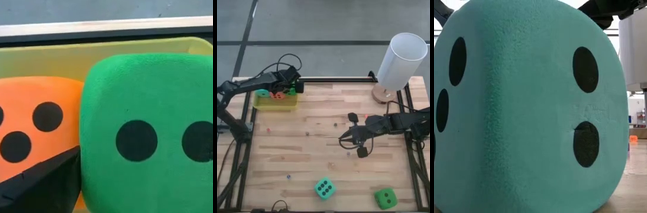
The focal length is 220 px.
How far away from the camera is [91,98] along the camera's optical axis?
9.6 cm

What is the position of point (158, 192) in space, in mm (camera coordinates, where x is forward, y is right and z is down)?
(89, 21, 36)

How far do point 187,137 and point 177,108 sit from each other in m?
0.013

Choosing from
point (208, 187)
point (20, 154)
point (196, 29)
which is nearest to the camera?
point (208, 187)

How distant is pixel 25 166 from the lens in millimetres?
122

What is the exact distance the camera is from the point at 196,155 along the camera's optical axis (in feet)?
0.283

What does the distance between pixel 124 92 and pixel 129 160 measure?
0.028 meters

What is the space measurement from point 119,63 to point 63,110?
0.152 feet

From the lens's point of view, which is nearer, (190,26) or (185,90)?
(185,90)

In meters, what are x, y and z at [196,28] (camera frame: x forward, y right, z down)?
(0.194, 0.081, -0.071)

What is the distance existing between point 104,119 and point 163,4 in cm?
98.3

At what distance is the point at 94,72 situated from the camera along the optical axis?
0.326 ft

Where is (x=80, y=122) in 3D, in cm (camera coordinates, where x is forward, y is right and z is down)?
(9.8, -1.0, 0.7)

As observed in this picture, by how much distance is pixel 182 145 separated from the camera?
3.45 inches

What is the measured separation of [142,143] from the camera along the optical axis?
0.298ft

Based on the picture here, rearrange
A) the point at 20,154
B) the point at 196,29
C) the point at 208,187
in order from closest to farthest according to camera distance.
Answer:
the point at 208,187
the point at 20,154
the point at 196,29

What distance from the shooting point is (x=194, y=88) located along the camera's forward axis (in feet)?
0.289

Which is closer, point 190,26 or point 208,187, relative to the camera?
point 208,187

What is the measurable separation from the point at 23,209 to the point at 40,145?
5.8 centimetres

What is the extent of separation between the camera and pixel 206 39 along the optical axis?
0.189 meters

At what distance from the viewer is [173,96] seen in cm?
8.9

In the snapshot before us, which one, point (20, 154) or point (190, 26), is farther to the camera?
point (190, 26)

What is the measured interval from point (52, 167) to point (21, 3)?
1112 millimetres
